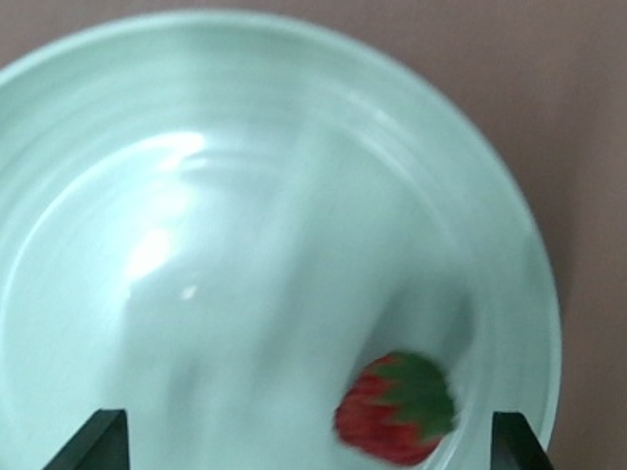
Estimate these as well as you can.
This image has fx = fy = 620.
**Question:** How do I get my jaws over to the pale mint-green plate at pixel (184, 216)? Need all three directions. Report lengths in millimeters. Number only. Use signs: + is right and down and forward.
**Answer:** -40, -53, +25

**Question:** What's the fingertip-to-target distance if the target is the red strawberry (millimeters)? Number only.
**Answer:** 30

